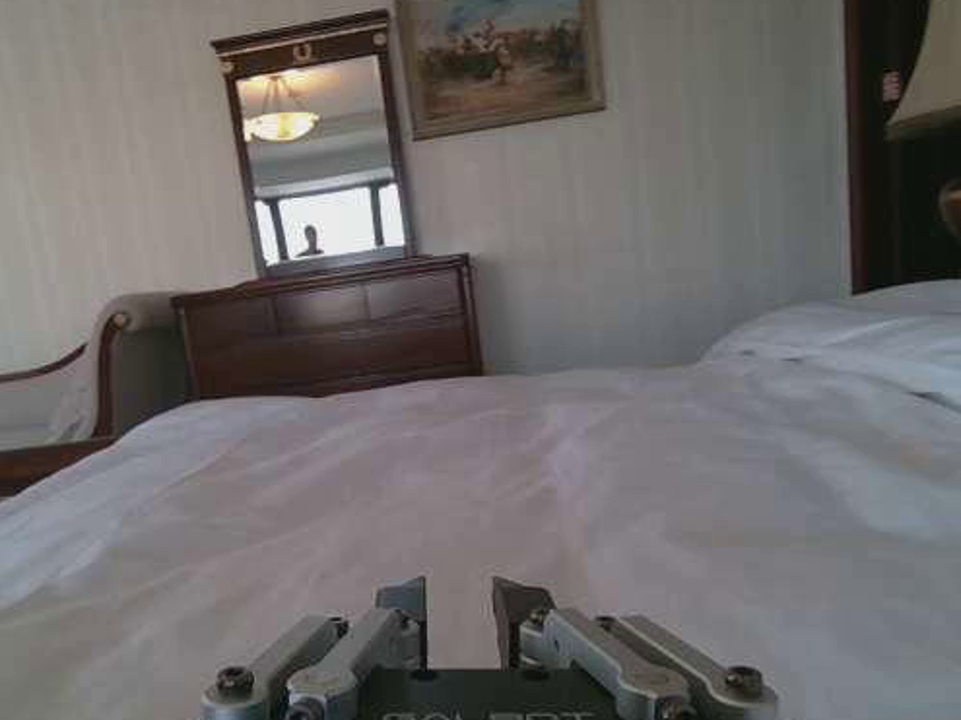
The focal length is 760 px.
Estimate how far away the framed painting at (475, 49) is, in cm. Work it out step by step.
True size ≈ 77.1 cm
Edge pixels: (403, 61), (595, 31)
Size in the image = √((595 - 403)² + (61 - 31)²) = 194 px
Distance from the camera = focal length × true size / size in the image = 760 × 77.1 / 194 = 302.0 cm
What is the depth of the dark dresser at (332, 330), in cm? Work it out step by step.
True size ≈ 112.2 cm
Edge pixels: (185, 349), (476, 312)
Size in the image = √((476 - 185)² + (349 - 312)²) = 293 px
Distance from the camera = focal length × true size / size in the image = 760 × 112.2 / 293 = 291.0 cm
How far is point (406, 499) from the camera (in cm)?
64.6
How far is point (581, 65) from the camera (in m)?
3.030
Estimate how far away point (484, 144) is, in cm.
313.0
